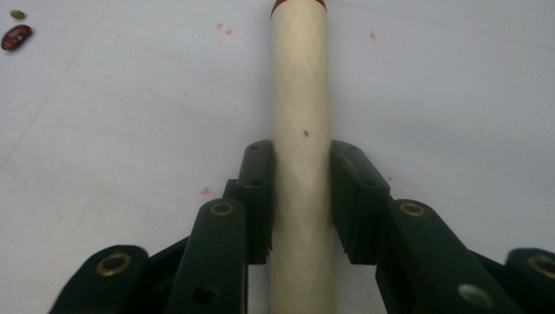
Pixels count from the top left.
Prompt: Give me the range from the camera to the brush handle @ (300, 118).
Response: Approx. 0.093 meters

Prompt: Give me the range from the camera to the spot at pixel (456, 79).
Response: Approx. 0.133 meters

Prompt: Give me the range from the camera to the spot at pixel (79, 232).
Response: Approx. 0.109 meters

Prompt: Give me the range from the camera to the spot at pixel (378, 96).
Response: Approx. 0.129 meters

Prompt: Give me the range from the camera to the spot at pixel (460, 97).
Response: Approx. 0.129 meters

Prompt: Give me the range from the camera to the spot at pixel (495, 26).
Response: Approx. 0.143 meters

